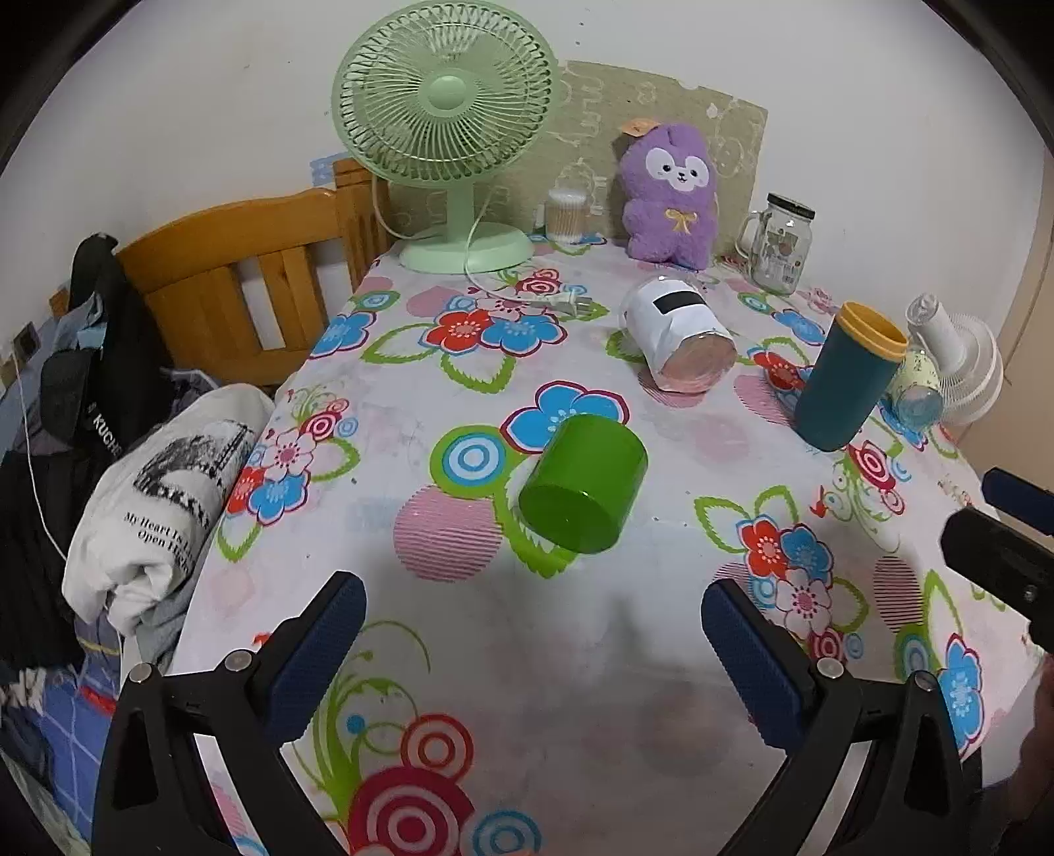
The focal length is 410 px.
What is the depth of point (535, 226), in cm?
53.6
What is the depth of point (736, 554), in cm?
19.8
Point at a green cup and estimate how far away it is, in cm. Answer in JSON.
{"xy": [582, 490], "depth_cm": 16.6}
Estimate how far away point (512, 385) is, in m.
0.287
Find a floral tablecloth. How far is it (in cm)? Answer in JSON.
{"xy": [593, 692], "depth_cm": 15.2}
